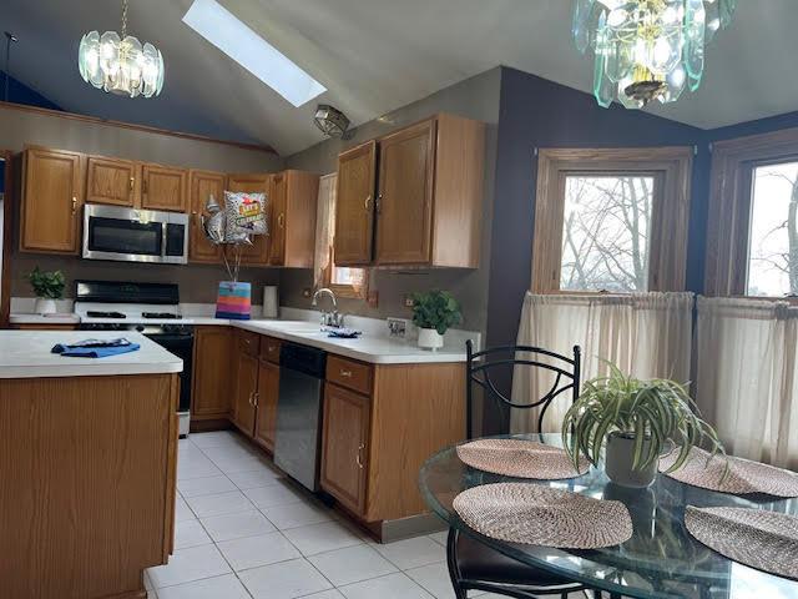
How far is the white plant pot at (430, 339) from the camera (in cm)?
290.8
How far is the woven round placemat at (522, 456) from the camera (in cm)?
160.5
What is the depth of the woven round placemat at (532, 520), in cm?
117.5
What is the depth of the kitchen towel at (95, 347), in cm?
223.6
